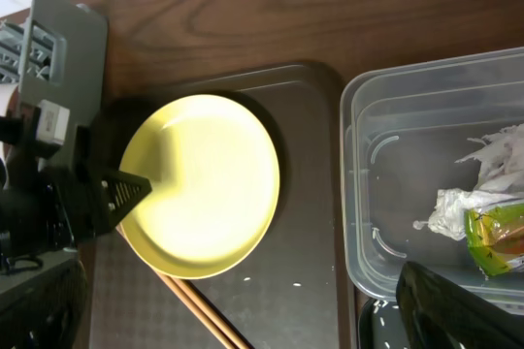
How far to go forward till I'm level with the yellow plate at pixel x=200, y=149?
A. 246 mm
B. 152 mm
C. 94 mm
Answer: A
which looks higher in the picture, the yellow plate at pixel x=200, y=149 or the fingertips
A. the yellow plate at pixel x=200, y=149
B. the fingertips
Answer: A
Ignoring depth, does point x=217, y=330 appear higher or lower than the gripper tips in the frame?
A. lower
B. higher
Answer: A
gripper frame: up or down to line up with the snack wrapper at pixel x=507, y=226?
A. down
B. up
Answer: A
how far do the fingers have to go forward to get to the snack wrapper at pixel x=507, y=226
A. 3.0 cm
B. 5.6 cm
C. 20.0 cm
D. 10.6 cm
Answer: D
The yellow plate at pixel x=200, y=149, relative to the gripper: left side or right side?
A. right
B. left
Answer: B
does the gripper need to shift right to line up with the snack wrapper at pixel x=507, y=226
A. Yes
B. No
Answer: A
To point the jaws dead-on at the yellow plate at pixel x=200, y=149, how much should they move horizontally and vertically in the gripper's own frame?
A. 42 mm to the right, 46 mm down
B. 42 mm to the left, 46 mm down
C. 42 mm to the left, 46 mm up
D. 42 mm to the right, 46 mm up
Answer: B
